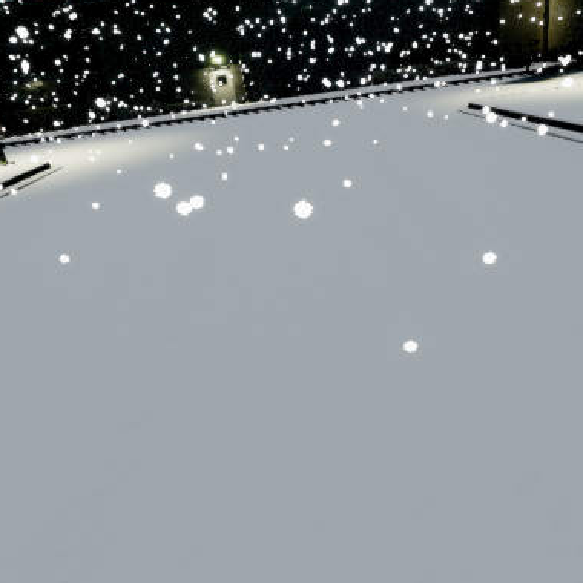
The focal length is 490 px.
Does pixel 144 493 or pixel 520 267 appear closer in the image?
pixel 144 493

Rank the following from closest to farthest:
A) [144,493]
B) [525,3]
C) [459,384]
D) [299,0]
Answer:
[144,493] < [459,384] < [525,3] < [299,0]

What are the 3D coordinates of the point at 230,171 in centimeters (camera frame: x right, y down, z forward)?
(-154, -322, 1337)

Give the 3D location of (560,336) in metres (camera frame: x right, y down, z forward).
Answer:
(2.31, 0.39, 3.96)

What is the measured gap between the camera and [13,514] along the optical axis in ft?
11.1

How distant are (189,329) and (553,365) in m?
3.52

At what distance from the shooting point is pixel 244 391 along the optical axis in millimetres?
4123

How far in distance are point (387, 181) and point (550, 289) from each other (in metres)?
5.56

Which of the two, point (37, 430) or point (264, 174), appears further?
point (264, 174)

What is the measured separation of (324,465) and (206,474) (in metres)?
0.79

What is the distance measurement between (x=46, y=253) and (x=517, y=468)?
8.24m

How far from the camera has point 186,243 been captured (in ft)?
26.7

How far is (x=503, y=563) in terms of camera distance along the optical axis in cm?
235

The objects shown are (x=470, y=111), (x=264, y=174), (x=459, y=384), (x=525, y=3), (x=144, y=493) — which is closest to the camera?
(x=144, y=493)

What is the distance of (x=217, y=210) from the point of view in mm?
9705

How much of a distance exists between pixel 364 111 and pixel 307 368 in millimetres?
20494

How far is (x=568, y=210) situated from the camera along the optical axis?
21.8ft

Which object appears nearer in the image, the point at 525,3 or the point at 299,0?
the point at 525,3

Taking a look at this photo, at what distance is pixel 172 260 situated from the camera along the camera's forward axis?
24.5ft

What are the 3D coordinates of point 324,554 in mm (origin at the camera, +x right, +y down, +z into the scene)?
(189, 1408, 2640)

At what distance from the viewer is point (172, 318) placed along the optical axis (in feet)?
18.4

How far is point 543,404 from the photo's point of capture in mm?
3284

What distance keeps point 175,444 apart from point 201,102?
35.2 metres
